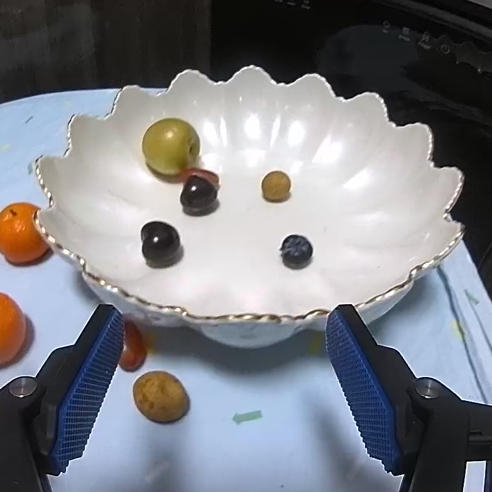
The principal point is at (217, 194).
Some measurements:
Input: Provide the 3D position vector of the blueberry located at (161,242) in the camera's frame, axes x right, y down, z forward, in cm.
Output: (-3.8, 2.3, 24.1)
